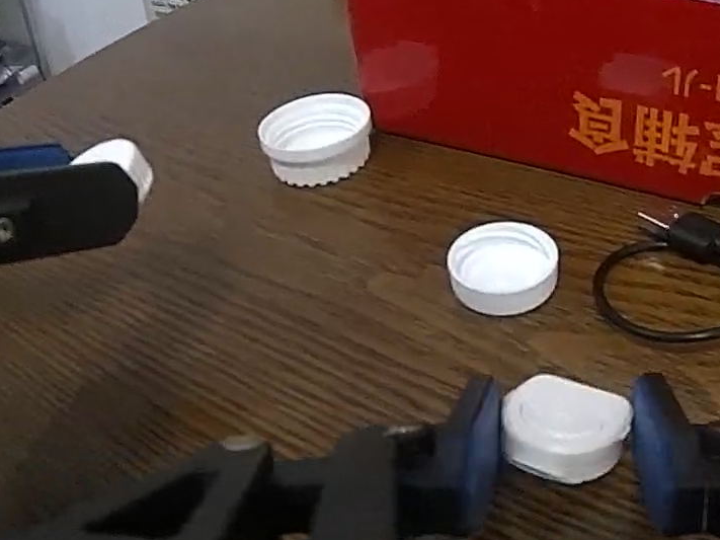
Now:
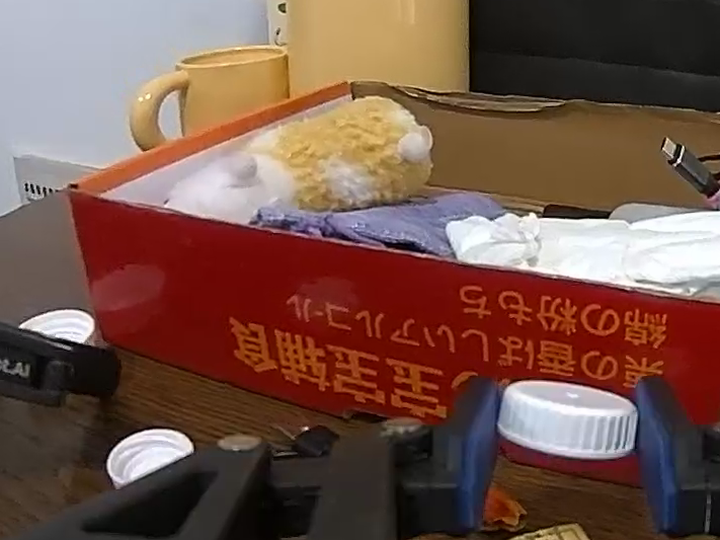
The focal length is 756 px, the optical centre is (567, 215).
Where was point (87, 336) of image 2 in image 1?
[360, 124]
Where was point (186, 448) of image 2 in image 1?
[542, 242]
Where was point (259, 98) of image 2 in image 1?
out of view
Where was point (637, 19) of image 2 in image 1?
out of view
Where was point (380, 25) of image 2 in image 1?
out of view
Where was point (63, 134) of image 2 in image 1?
out of view
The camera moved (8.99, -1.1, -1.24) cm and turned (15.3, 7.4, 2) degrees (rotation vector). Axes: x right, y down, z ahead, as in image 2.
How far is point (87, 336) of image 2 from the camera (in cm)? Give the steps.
In image 1: (360, 124)
Lens distortion: too large to triangulate
Depth by eye ≈ 25.6 cm
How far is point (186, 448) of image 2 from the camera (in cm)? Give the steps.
In image 1: (542, 242)
Lens distortion: too large to triangulate
Depth by eye ≈ 21.3 cm
